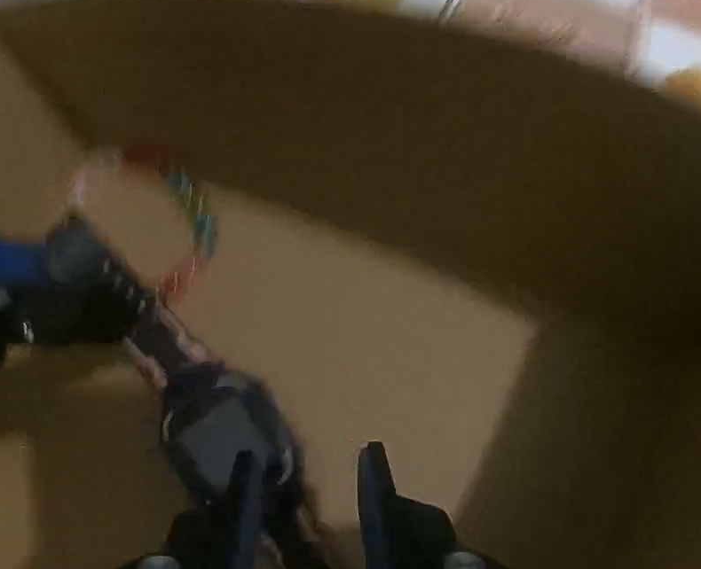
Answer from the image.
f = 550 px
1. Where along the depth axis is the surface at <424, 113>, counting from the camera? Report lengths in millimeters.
136 mm
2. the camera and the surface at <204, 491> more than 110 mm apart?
yes
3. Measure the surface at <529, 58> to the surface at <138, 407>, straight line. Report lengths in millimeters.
185 mm
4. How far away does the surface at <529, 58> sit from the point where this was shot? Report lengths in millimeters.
105 mm
